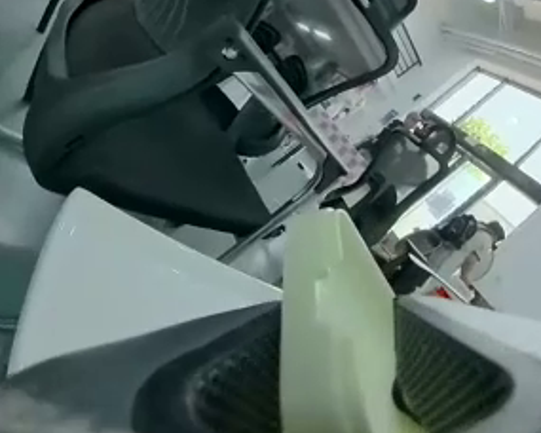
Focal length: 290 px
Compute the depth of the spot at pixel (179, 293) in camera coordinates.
about 257 mm
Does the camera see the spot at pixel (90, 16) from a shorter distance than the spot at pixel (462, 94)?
yes
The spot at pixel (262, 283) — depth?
about 359 mm
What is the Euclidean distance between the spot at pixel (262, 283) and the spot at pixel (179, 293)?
about 125 mm
